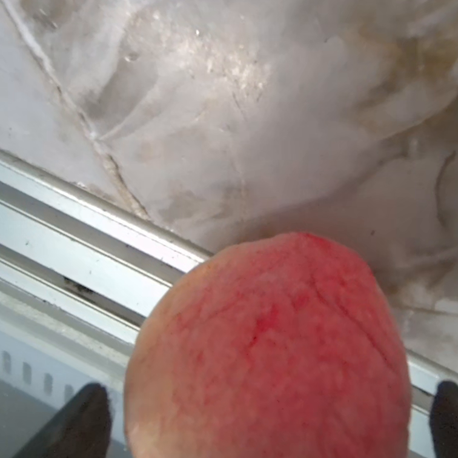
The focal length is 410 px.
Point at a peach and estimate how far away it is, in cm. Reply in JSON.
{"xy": [269, 392], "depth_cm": 7.7}
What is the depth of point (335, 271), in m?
0.094
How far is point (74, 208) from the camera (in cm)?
14.1
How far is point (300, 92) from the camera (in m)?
0.102
